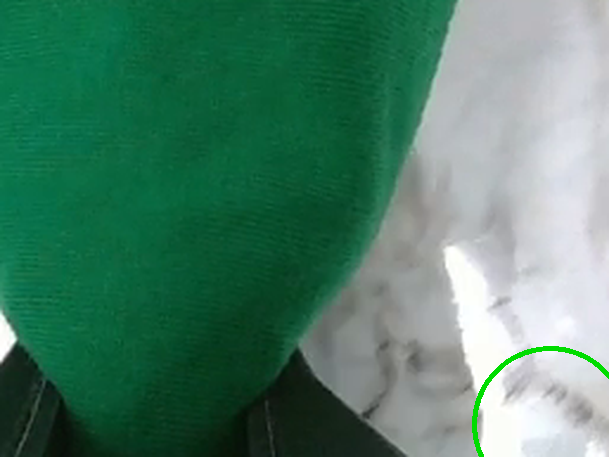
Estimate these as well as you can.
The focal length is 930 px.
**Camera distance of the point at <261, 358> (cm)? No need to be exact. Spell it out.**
ten centimetres

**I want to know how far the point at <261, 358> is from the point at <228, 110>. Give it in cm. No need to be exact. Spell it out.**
three centimetres

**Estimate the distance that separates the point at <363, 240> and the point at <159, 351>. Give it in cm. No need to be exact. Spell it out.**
three centimetres

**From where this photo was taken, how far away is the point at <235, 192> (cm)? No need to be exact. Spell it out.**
ten centimetres

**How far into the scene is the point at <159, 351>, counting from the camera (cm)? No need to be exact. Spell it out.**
ten centimetres

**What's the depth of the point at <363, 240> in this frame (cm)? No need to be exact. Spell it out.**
eleven centimetres

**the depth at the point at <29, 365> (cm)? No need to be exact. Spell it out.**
eleven centimetres

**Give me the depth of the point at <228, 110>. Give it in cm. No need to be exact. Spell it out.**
ten centimetres

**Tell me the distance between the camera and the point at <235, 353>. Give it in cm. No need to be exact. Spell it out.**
ten centimetres

